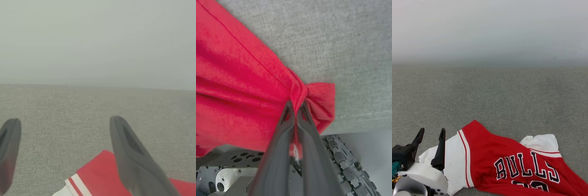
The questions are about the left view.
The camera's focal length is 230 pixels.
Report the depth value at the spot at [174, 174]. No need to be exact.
30 centimetres
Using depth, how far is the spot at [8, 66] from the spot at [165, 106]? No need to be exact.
43 centimetres
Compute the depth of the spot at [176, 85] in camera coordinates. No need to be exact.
77 centimetres
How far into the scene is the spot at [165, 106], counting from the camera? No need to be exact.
46 centimetres
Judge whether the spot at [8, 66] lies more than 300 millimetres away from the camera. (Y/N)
Y
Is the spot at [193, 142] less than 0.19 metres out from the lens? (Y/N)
N
